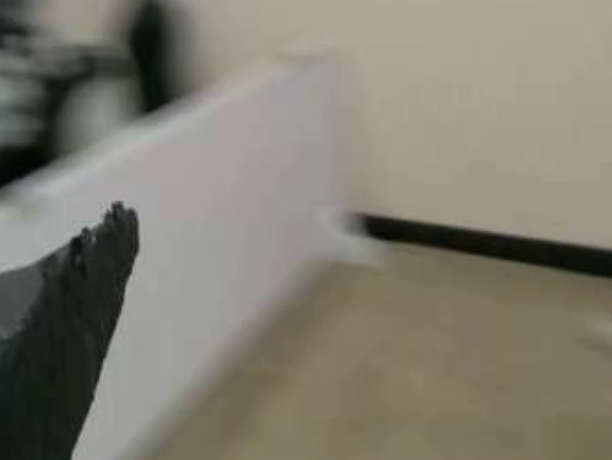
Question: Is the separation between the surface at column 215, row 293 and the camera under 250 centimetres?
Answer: Yes.

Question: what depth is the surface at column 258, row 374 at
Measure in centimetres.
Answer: The camera is 125.1 centimetres from the surface at column 258, row 374.

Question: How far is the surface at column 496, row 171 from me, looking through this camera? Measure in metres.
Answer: 1.364 metres.

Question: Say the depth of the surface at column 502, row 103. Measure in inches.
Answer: Approximately 51.4 inches.

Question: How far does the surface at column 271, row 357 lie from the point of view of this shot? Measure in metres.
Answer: The camera is 1.281 metres from the surface at column 271, row 357.

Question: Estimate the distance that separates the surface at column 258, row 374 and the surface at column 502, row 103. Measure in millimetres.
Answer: About 694 millimetres, straight-line.

